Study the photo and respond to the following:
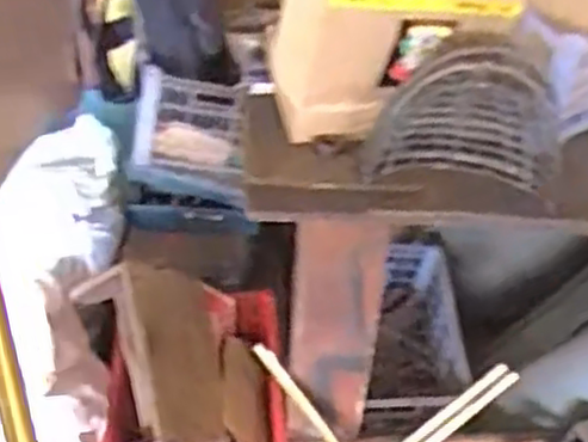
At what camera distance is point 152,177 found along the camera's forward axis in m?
1.532

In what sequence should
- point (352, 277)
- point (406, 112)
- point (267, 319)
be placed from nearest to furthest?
point (406, 112)
point (352, 277)
point (267, 319)

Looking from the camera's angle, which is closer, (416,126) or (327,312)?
(416,126)

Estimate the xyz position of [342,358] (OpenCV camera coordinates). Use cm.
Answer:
(7.5, 21.5, 127.9)

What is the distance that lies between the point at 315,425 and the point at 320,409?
0.033 m

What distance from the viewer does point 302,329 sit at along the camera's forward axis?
1.260 m

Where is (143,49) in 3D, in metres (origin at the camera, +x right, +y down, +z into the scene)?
(-0.292, -0.326, 1.639)

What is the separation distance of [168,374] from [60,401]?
0.266 m

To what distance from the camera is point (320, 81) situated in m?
1.126

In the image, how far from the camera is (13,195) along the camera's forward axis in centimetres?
149.8

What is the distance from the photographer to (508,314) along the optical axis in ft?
5.881

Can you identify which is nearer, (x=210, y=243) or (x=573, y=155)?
(x=573, y=155)

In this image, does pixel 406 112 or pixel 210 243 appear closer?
pixel 406 112

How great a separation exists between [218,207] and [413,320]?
45.4 cm

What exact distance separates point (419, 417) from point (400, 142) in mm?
532

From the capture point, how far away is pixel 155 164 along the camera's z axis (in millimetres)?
1527

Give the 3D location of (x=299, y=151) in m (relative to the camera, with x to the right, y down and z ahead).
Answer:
(0.007, -0.096, 1.210)

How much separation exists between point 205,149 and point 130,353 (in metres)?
0.437

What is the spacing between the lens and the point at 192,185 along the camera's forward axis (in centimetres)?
154.0

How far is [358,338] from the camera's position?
4.146ft

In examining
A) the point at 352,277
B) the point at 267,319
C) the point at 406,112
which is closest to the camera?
the point at 406,112

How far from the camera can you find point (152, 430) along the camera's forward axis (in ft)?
4.229

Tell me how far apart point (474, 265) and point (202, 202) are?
24.82 inches
